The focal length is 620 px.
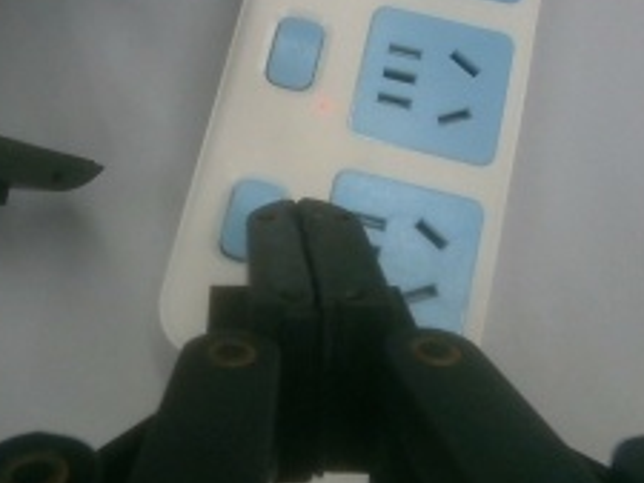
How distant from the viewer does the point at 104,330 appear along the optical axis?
0.161 metres

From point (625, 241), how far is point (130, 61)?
14.7cm

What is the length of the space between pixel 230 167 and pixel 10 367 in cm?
8.0

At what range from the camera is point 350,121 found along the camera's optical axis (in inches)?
5.75

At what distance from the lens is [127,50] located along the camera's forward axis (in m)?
0.173

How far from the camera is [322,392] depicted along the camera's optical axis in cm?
8.0

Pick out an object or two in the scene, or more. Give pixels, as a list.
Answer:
- end switch (241, 215)

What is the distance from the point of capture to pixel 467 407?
0.215ft

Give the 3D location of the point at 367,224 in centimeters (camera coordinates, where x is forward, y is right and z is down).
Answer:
(14.3, 1.0, -0.4)

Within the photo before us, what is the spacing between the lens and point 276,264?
0.088m

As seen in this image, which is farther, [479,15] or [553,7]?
[553,7]

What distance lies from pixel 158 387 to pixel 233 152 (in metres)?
0.065

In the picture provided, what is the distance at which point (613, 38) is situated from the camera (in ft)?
0.622

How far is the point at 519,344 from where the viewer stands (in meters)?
0.174

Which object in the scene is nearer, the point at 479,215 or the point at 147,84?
the point at 479,215

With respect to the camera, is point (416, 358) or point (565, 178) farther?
point (565, 178)

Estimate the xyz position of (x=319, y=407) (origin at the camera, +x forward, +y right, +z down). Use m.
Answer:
(0.080, -0.001, 0.021)
